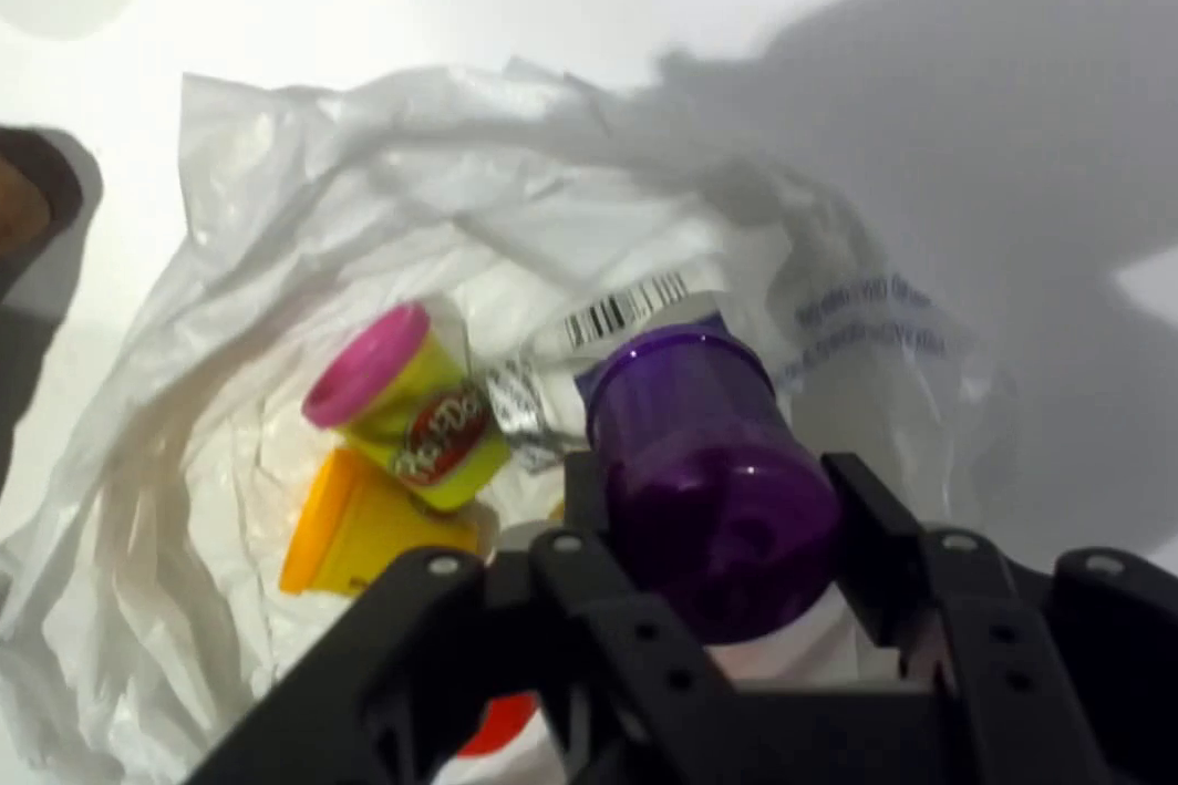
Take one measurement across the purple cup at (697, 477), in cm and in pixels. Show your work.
True span ≈ 7.1 cm
Edges: (619, 349), (787, 624)
Span in pixels = √((787 − 619)² + (624 − 349)²) = 322 px
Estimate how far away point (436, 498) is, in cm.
26.6
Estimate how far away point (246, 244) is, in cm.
20.8
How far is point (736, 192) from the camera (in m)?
0.249
